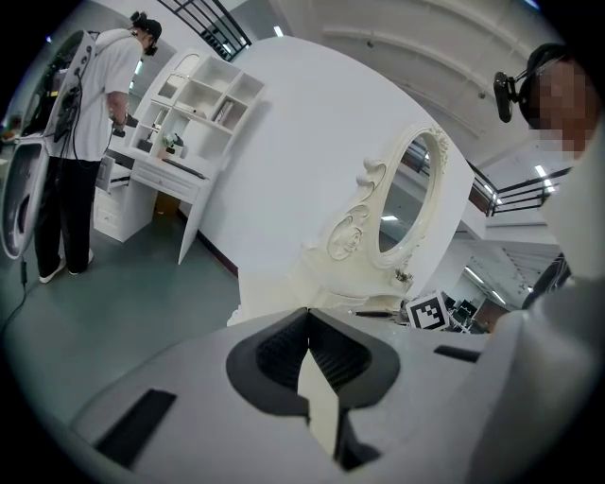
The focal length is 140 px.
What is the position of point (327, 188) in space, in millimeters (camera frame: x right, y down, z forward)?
(205, -442, 1174)

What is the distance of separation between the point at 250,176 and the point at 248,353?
154.6 centimetres

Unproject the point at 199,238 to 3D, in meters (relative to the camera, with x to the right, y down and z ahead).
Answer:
(-1.306, -0.017, 1.566)

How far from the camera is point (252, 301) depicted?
0.843ft

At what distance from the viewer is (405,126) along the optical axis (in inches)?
12.95

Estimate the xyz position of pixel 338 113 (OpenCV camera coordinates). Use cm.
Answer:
(33.1, -119.0, 106.3)

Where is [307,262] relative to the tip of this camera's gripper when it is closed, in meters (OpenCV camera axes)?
(0.002, 0.002, 0.242)

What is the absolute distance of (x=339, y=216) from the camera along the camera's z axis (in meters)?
0.36

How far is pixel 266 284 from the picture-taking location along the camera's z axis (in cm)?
33.0

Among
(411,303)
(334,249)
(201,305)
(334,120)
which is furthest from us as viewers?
(334,120)

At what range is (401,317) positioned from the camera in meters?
0.23

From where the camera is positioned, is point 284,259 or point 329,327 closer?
point 329,327

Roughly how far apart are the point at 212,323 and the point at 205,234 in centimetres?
109.7

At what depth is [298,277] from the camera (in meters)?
0.37

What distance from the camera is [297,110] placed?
45.22 inches

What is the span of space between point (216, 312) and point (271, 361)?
123.0 centimetres

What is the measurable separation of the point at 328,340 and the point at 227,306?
128.9cm

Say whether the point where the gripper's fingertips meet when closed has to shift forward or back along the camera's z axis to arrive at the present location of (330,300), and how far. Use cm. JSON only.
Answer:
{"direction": "forward", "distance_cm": 17.2}

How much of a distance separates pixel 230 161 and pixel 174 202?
1.24m

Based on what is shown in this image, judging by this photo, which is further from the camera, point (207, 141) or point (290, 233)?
point (207, 141)

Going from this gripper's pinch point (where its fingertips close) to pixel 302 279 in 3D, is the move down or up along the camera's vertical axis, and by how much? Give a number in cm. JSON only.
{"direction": "down", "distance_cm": 4.7}

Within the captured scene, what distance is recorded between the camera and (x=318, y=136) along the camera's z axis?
1137 mm

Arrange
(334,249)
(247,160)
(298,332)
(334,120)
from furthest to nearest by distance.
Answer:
1. (247,160)
2. (334,120)
3. (334,249)
4. (298,332)

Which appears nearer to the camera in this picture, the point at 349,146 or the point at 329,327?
the point at 329,327

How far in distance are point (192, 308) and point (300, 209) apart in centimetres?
119.8

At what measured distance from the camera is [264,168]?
129.0 centimetres

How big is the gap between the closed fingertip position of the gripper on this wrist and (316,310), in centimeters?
1.2
